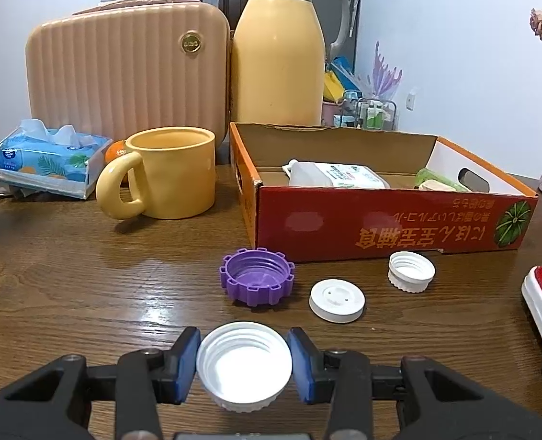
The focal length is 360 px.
[request] How much distance separates the camera from the white screw cap at x=244, y=362 in centimeters? Roughly is fine. Format: JSON
[reply] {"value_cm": 13}
[request] Is the gap between the camera and the tissue pack smaller than 19 cm? Format: JSON
[reply] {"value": false}
[request] Point to the red cardboard box, then give the depth in centimeters. Format: JSON
[reply] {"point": [389, 226], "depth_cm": 30}
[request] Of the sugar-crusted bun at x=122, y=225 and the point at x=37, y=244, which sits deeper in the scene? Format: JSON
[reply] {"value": null}
[request] Estimate the real-world distance between the point at x=362, y=79 and the point at x=16, y=166. Answer in centimeters. Roughly is fine. Format: JSON
[reply] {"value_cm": 271}
[request] Is there a peach case in view? Format: JSON
[reply] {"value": true}
[request] Which has the larger depth value, the point at x=416, y=235 or the point at x=139, y=345? Format: JSON
[reply] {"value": "point at x=416, y=235"}
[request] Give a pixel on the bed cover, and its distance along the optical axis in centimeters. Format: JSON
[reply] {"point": null, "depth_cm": null}
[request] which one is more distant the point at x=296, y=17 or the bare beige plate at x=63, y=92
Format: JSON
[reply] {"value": null}
